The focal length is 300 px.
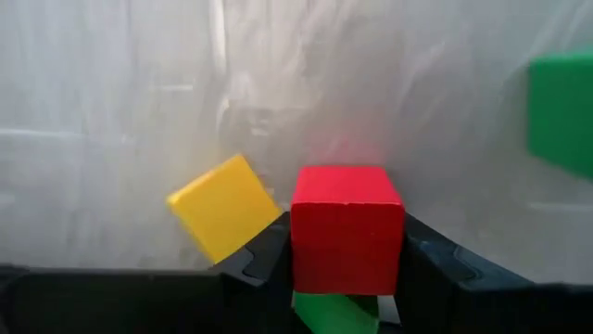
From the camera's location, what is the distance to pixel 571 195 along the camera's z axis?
0.098 m

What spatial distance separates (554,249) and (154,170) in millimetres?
151

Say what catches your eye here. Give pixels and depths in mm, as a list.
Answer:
- red cube (346, 227): 78 mm
- yellow cube (224, 206): 102 mm

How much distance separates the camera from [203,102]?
10.6 centimetres

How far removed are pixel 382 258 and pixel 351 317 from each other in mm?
35

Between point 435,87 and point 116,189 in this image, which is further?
point 116,189

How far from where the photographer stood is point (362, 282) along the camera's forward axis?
0.082m

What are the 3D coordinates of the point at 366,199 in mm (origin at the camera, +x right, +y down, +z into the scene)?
(17, 8, 77)

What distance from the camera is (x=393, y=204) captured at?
0.075m

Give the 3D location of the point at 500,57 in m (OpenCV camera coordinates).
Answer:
(0.060, -0.033, 0.088)

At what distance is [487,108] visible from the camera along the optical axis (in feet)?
0.305

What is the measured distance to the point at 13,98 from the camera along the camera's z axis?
116mm

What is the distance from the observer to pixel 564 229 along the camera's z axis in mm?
102

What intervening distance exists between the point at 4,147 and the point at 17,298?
0.128 meters

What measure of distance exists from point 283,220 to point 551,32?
0.094 metres

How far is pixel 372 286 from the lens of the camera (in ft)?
0.270

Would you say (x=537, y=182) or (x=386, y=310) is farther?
(x=386, y=310)
